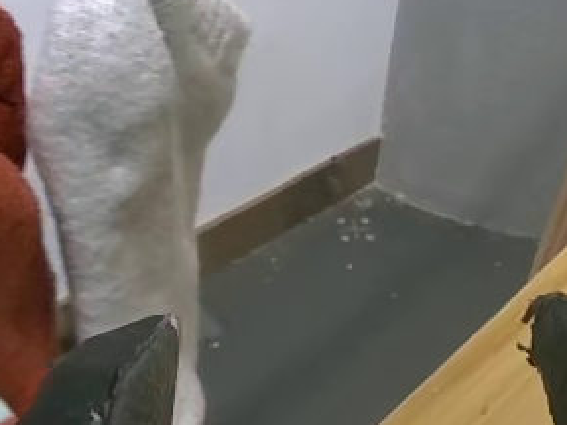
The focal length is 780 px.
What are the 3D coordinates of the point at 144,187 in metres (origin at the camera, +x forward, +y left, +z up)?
(0.172, 0.031, 0.005)

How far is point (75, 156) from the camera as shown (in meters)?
0.160

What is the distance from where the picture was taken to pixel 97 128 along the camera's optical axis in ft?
0.518

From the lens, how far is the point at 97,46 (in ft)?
0.493

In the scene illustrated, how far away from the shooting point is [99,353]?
8.2 cm

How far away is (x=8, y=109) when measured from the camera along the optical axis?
0.503ft

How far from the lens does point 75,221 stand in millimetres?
168

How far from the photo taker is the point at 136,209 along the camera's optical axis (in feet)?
0.572

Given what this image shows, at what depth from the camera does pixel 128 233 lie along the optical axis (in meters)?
0.176

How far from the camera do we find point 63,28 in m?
0.149
